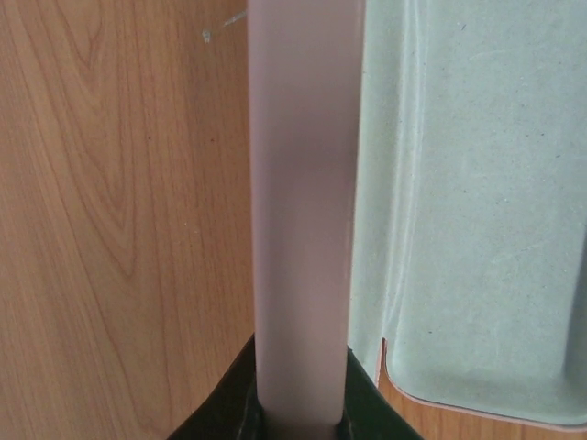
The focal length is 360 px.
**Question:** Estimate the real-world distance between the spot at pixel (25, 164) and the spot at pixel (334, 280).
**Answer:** About 20.3 cm

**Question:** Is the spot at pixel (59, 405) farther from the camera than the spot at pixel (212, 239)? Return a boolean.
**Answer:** True

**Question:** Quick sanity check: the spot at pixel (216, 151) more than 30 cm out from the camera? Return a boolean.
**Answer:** False

